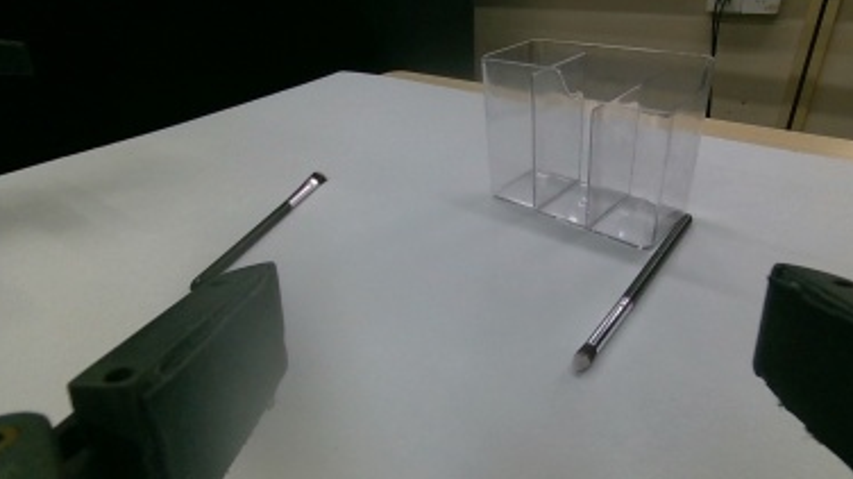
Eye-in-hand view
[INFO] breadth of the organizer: 13.1 cm.
